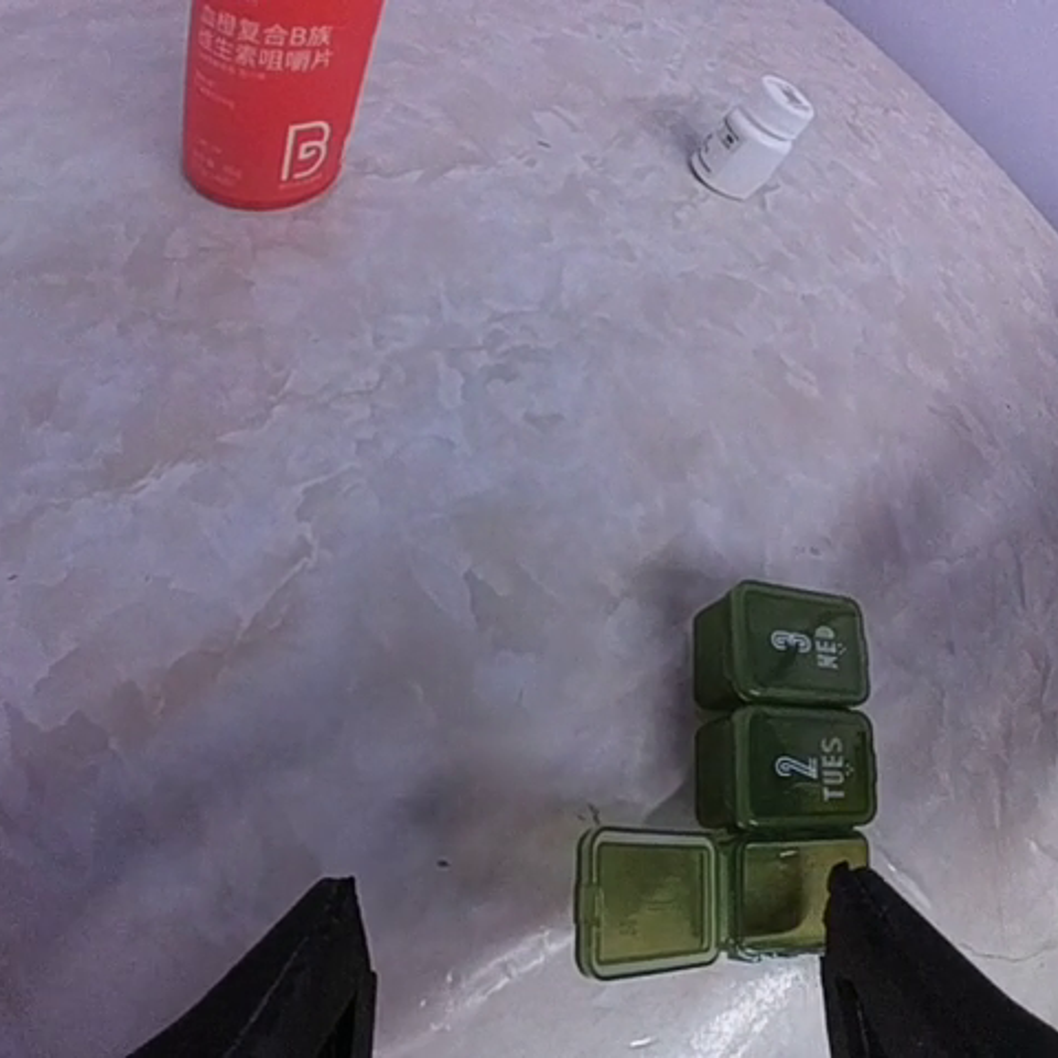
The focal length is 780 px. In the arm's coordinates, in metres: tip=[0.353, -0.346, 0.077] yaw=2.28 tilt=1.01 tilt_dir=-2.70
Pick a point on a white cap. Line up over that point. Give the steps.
White cap: pixel (783, 111)
Spot straight below the gripper: (472, 917)
Error right in the image ~ 0.090 m
Error up in the image ~ 0.266 m
Image right, in the arm's axes = (cos(yaw), sin(yaw)) = (cos(2.28), sin(2.28)) = (-0.651, 0.759)
Image up, in the arm's axes = (-sin(yaw), cos(yaw)) = (-0.759, -0.651)
Move = error right * image right + error up * image up = 0.090 * (-0.651, 0.759) + 0.266 * (-0.759, -0.651) = (-0.260, -0.105) m
Goal = tip + move = (0.353, -0.346) + (-0.260, -0.105) = (0.093, -0.451) m
Length of the move = sqrt((-0.260)**2 + (-0.105)**2) = 0.280 m
Lined up to begin with (within 0.02 m)? 0.280 >= 0.02, so no
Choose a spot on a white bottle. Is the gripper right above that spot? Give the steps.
White bottle: pixel (752, 142)
Spot straight below the gripper: (472, 917)
Error right in the image ~ 0.086 m
Error up in the image ~ 0.264 m
Image right, in the arm's axes = (cos(yaw), sin(yaw)) = (cos(2.28), sin(2.28)) = (-0.651, 0.759)
Image up, in the arm's axes = (-sin(yaw), cos(yaw)) = (-0.759, -0.651)
Move = error right * image right + error up * image up = 0.086 * (-0.651, 0.759) + 0.264 * (-0.759, -0.651) = (-0.256, -0.107) m
Goal = tip + move = (0.353, -0.346) + (-0.256, -0.107) = (0.097, -0.453) m
Length of the move = sqrt((-0.256)**2 + (-0.107)**2) = 0.277 m
Lined up (within 0.02 m)? 0.277 >= 0.02, so no
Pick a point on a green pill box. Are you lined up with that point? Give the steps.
Green pill box: pixel (772, 644)
Spot straight below the gripper: (472, 917)
Error right in the image ~ 0.062 m
Error up in the image ~ 0.060 m
Image right, in the arm's axes = (cos(yaw), sin(yaw)) = (cos(2.28), sin(2.28)) = (-0.651, 0.759)
Image up, in the arm's axes = (-sin(yaw), cos(yaw)) = (-0.759, -0.651)
Move = error right * image right + error up * image up = 0.062 * (-0.651, 0.759) + 0.060 * (-0.759, -0.651) = (-0.086, 0.008) m
Goal = tip + move = (0.353, -0.346) + (-0.086, 0.008) = (0.267, -0.338) m
Length of the move = sqrt((-0.086)**2 + 0.008**2) = 0.086 m
Lined up (within 0.02 m)? 0.086 >= 0.02, so no
